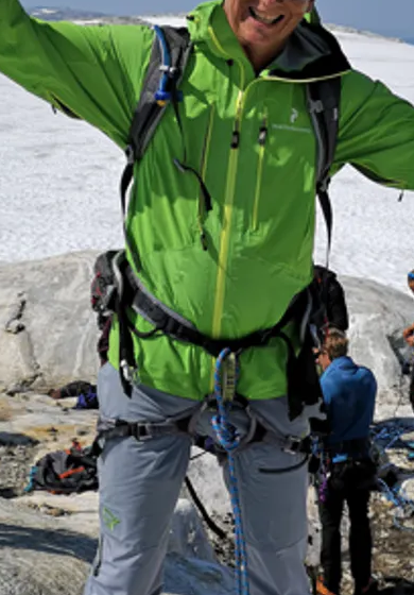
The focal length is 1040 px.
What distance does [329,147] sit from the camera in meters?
3.26

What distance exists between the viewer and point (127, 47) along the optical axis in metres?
3.23

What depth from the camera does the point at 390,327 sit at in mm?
14803

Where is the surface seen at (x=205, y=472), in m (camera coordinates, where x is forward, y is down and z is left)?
(10.05, 1.70, 0.02)

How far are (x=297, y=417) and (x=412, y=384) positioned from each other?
9.17m

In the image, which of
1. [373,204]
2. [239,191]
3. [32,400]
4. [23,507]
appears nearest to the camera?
[239,191]

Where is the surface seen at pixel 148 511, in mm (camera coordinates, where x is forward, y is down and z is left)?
(3219, 667, 184)

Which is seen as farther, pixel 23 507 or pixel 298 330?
pixel 23 507

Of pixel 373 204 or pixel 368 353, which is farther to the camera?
pixel 373 204

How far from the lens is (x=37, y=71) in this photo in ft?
10.1

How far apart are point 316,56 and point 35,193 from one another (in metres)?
24.7

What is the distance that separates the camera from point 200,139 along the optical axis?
10.4 ft

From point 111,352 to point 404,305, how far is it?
12.9 meters

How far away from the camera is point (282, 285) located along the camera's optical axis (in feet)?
10.7

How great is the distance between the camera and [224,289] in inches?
125

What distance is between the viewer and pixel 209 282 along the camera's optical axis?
3.17 meters

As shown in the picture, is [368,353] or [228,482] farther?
[368,353]

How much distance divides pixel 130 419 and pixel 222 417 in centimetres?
29

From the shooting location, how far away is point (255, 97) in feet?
10.4

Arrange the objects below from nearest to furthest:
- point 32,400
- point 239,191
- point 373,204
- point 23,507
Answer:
point 239,191 → point 23,507 → point 32,400 → point 373,204

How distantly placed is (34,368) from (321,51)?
1155 cm

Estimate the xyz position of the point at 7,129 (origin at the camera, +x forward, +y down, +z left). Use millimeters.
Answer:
(38294, -6166, 7300)

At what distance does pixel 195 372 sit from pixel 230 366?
0.36 ft
